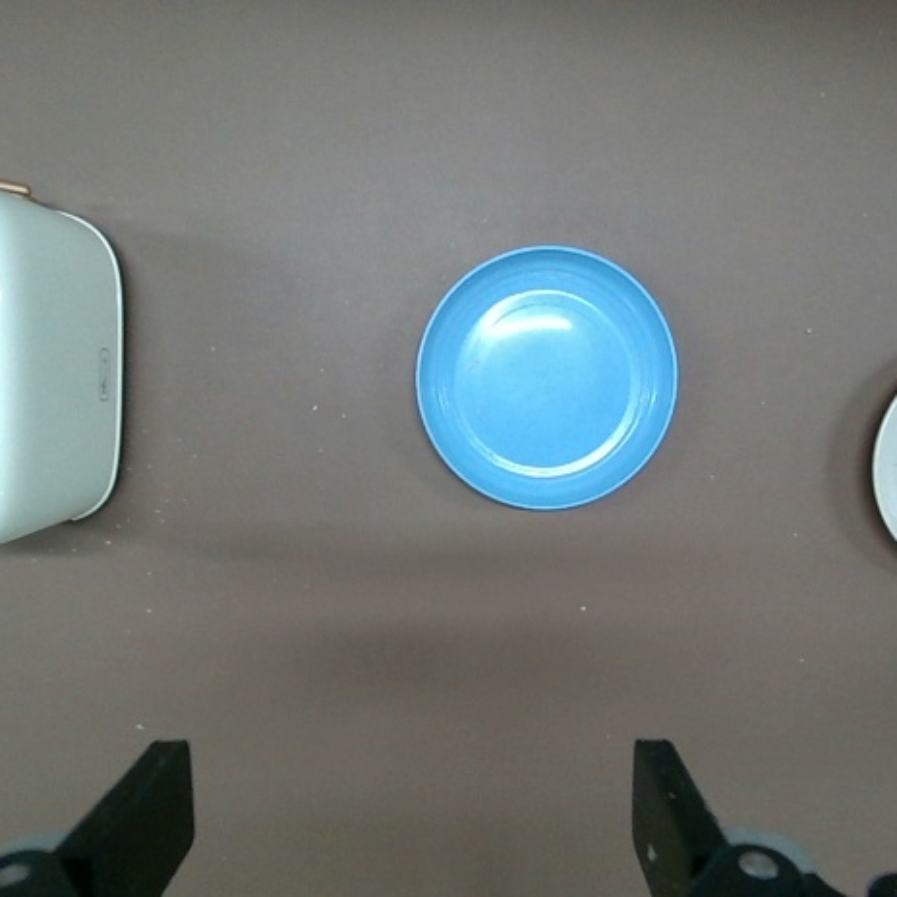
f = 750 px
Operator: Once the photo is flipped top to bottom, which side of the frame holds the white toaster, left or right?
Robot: left
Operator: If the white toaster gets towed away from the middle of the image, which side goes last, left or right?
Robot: right
